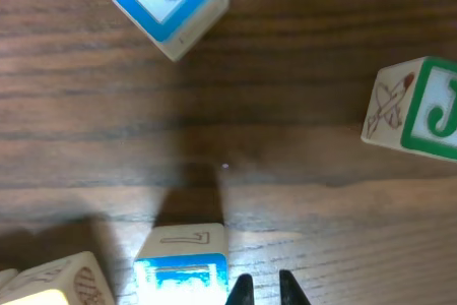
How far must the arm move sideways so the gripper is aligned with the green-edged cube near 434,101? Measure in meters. That's 0.057 m right.
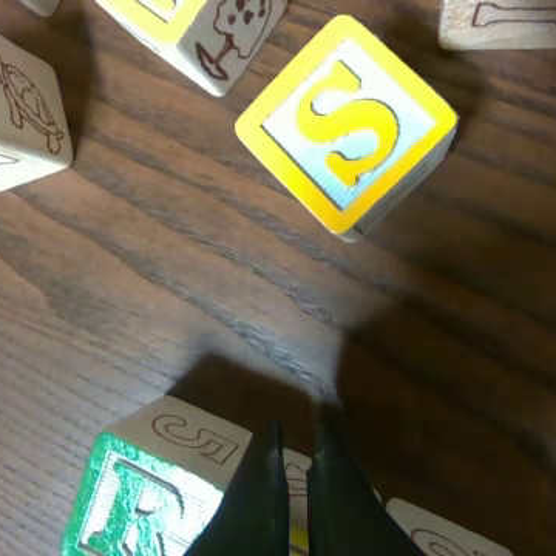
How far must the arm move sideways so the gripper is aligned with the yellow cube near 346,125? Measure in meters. That's 0.012 m right.
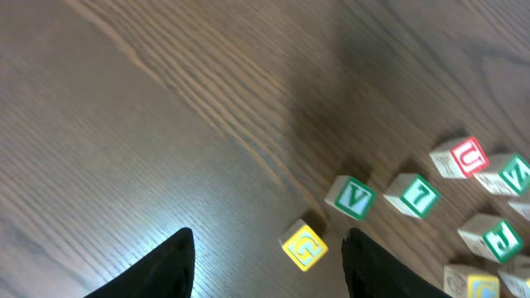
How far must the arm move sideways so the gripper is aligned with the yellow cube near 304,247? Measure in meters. That's 0.033 m right.
